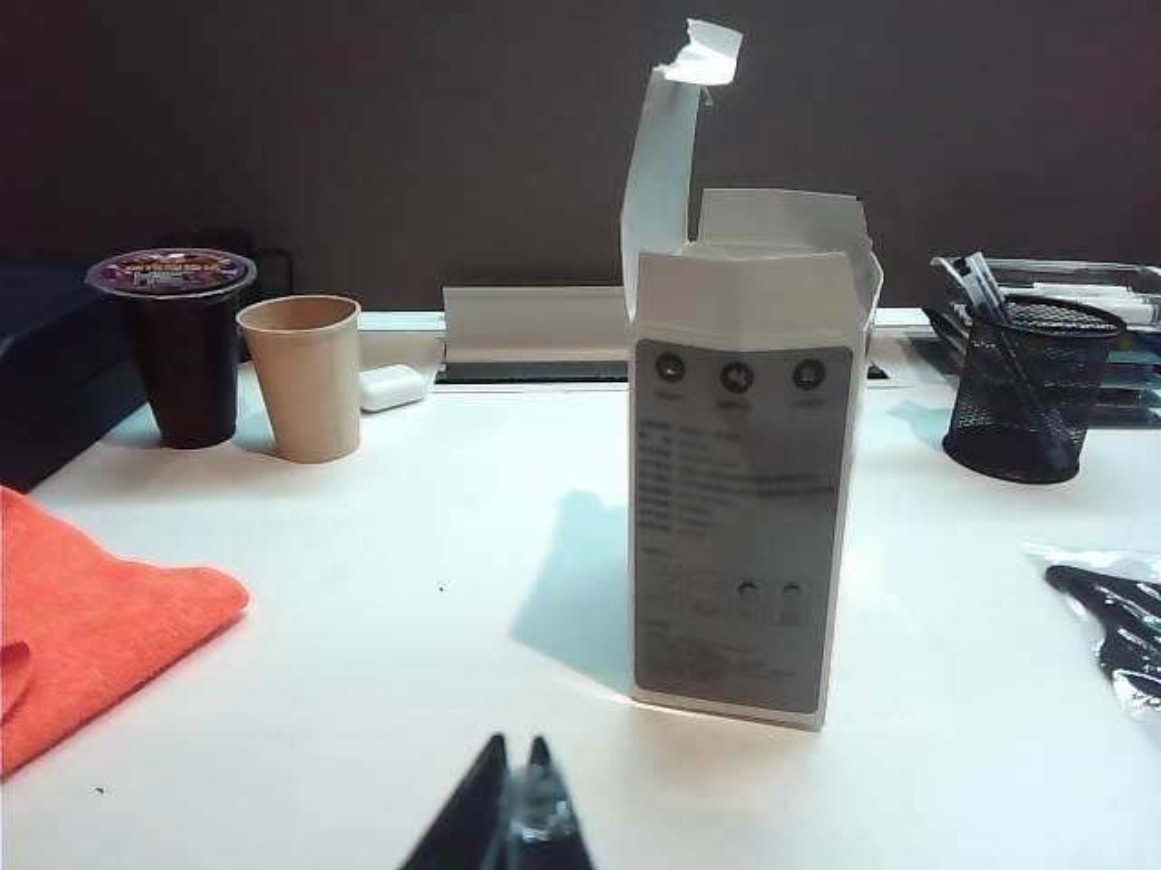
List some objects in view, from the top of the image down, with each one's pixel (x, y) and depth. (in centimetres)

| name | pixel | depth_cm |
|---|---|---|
| black sealed cup | [178, 307] | 48.9 |
| white cardboard box | [750, 336] | 25.9 |
| beige paper cup | [303, 348] | 49.3 |
| black mesh pen holder | [1029, 386] | 50.5 |
| red cloth | [84, 626] | 36.7 |

